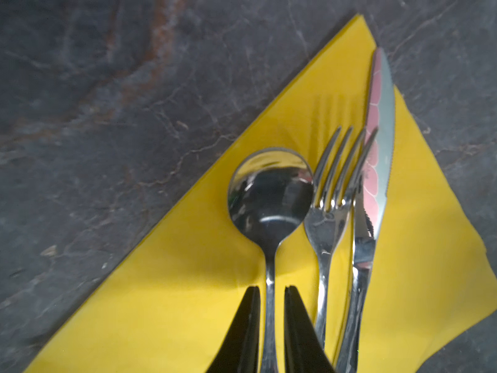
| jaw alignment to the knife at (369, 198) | Right by 4.7cm, up by 3.6cm |
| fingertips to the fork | 4.3cm |
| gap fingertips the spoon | 4.9cm |
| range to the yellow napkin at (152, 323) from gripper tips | 6.0cm |
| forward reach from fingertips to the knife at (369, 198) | 2.2cm |
